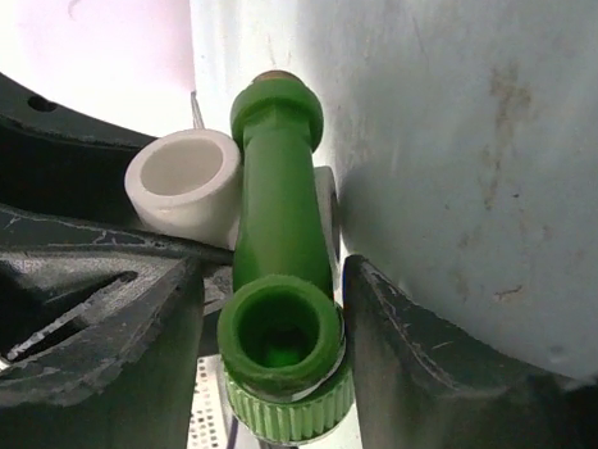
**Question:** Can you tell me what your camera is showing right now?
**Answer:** A green plastic fitting with an open round end is near dark gripper fingers, with a white round-mouthed fitting beside it and a pale, stained surface to the right.

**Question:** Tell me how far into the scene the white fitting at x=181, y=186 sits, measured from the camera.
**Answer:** 16.0 cm

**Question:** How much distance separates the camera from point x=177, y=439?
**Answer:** 11.6 cm

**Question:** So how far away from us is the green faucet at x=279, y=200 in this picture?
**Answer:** 13.0 cm

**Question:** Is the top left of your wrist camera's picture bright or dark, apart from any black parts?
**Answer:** Very bright, washed out

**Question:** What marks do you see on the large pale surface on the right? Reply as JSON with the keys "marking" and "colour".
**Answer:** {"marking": "stains", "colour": "brown"}

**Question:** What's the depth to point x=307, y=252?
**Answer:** 12.2 cm

